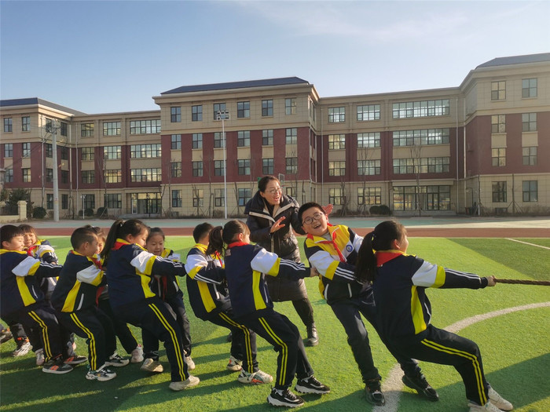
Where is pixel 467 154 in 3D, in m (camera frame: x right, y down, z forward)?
(18.47, -4.91, 37.44)

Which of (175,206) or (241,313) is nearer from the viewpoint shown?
(241,313)

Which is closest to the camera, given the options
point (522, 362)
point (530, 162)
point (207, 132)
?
point (522, 362)

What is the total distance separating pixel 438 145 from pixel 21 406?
1586 inches

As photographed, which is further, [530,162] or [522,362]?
[530,162]

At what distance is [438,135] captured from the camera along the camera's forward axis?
38.4 m

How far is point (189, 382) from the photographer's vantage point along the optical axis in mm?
3459

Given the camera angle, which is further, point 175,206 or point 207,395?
point 175,206

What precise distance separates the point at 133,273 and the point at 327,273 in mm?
1743

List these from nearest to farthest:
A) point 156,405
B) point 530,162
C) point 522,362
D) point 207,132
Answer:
point 156,405 → point 522,362 → point 530,162 → point 207,132

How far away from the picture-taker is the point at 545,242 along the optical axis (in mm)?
13016

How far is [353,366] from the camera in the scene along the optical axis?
3.83 m

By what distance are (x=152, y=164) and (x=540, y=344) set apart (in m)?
44.2

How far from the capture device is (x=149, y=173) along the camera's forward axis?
44812 millimetres

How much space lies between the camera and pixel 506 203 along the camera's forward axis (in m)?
33.5

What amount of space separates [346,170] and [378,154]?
360 cm

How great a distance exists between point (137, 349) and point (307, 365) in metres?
1.90

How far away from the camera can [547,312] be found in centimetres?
545

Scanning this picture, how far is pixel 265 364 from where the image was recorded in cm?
395

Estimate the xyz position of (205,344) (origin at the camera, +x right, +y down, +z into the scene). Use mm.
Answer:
(-822, 1634, 4602)

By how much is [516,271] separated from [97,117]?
153 feet

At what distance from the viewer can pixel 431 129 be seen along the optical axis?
38531 millimetres

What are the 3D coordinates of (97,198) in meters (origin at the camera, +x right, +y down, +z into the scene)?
(-21.14, -0.84, 46.25)
